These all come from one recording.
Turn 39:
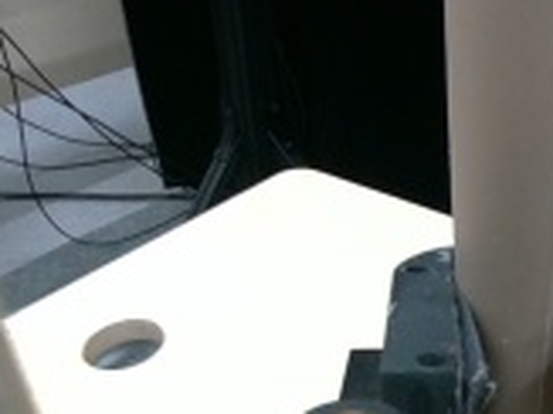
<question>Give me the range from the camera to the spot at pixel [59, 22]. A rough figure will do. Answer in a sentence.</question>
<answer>The spot at pixel [59, 22] has a depth from the camera of 1.7 meters.</answer>
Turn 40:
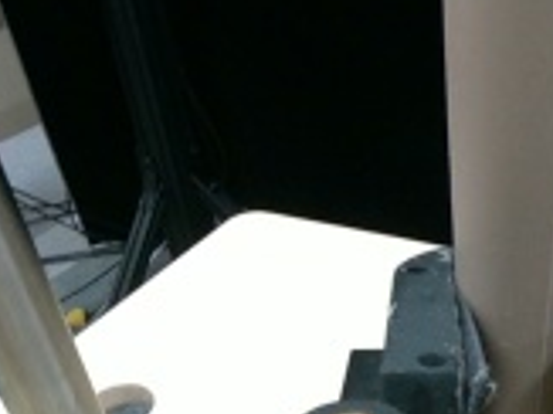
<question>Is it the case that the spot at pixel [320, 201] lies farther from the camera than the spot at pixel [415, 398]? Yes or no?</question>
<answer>yes</answer>
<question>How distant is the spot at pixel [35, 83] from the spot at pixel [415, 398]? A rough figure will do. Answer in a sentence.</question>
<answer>The spot at pixel [415, 398] and the spot at pixel [35, 83] sit about 1.4 meters from each other.</answer>
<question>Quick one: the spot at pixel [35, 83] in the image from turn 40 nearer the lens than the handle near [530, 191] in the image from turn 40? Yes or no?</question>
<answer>no</answer>
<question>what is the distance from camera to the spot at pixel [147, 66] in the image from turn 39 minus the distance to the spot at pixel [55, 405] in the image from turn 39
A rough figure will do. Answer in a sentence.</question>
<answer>The spot at pixel [147, 66] in the image from turn 39 is farther from the camera than the spot at pixel [55, 405] in the image from turn 39 by 1.0 meters.</answer>
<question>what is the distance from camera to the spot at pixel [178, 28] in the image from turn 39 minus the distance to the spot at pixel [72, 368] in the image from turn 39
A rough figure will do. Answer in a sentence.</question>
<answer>The offset in depth of the spot at pixel [178, 28] in the image from turn 39 relative to the spot at pixel [72, 368] in the image from turn 39 is 1.0 meters.</answer>
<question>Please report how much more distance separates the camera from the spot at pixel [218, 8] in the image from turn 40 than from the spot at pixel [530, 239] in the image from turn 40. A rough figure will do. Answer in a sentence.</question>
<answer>The extra depth of the spot at pixel [218, 8] in the image from turn 40 over the spot at pixel [530, 239] in the image from turn 40 is 1.3 meters.</answer>
